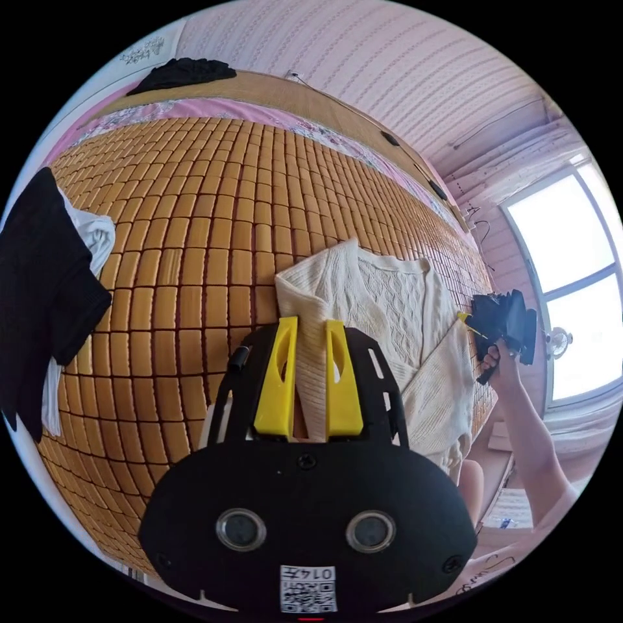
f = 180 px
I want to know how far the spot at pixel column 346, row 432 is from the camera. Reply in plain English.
0.06m from the camera.
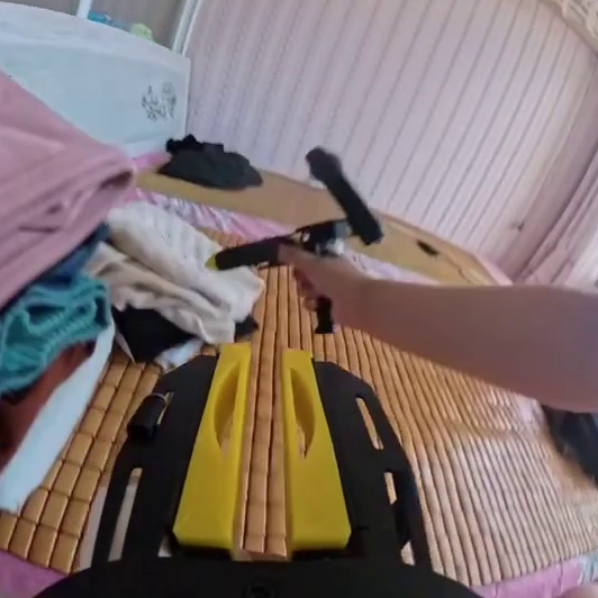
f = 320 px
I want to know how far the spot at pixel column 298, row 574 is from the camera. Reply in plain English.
0.04m from the camera.
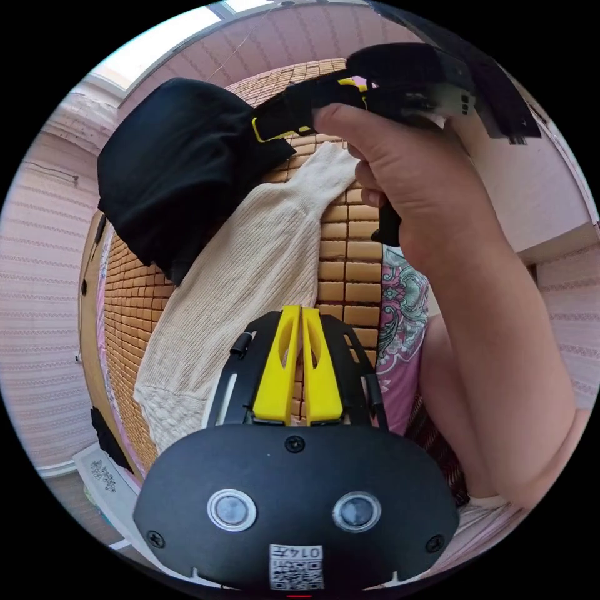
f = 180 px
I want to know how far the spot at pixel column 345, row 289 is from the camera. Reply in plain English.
0.19m from the camera.
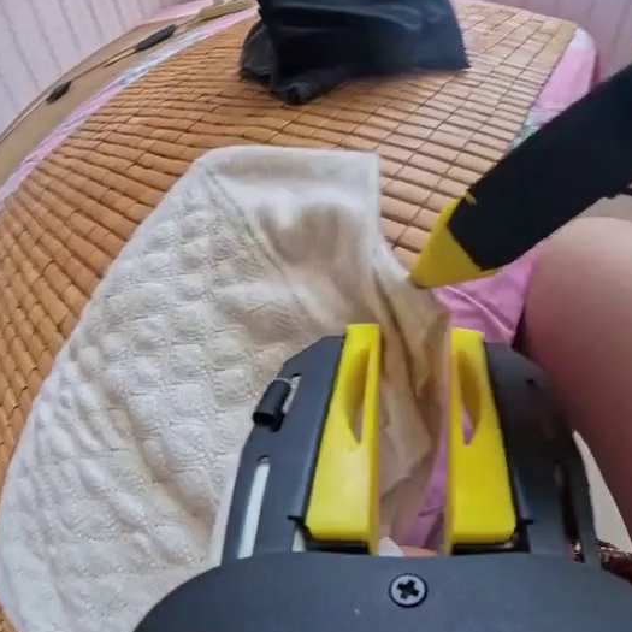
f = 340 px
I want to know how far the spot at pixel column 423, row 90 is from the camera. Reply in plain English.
0.38m from the camera.
